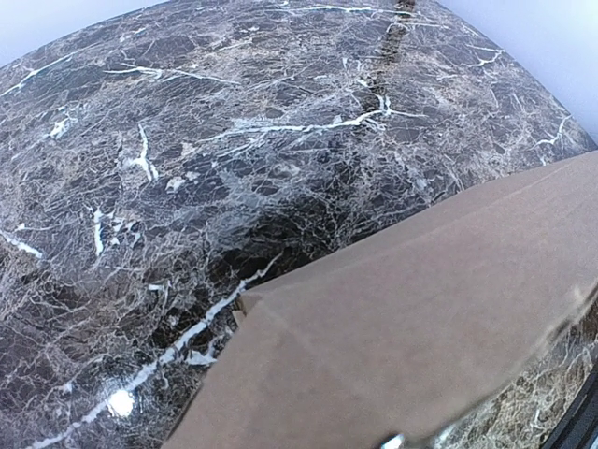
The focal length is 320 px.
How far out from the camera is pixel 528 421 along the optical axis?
0.543 feet

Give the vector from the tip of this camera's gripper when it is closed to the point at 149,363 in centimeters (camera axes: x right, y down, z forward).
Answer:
(-8.9, 3.0, 8.0)

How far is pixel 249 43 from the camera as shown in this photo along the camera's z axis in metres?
0.339

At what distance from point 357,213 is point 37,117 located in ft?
1.138

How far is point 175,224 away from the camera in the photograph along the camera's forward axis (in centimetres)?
21.9

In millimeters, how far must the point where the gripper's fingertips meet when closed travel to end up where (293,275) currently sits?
119

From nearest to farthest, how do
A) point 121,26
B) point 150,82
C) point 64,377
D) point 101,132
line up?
point 64,377, point 101,132, point 150,82, point 121,26

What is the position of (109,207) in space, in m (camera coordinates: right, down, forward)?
(-0.140, -0.015, 0.220)

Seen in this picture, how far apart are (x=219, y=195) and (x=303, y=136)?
92 mm

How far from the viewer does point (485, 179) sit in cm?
27.2

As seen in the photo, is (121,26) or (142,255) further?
(121,26)

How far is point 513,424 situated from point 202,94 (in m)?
0.390

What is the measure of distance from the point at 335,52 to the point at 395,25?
0.532 ft

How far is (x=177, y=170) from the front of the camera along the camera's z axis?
24.1cm

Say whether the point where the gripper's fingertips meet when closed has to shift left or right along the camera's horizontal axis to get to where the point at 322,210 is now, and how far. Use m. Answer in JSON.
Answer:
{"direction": "right", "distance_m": 0.021}

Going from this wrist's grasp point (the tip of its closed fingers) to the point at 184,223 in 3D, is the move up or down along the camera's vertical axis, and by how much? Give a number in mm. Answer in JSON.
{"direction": "up", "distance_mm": 56}

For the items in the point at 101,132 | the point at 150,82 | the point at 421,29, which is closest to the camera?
the point at 101,132

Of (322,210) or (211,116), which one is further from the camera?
(211,116)

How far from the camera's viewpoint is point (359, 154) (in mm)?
266

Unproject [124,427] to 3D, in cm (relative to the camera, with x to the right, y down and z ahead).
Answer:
(-10.1, 12.3, 15.0)

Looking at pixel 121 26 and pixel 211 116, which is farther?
pixel 121 26

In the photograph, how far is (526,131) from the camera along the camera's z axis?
32.6cm

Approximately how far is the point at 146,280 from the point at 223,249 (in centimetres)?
5.7

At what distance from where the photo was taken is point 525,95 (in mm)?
373

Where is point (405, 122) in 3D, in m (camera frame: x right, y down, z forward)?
(0.114, -0.104, 0.295)

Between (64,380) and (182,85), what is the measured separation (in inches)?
11.06

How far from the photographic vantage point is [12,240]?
7.71 inches
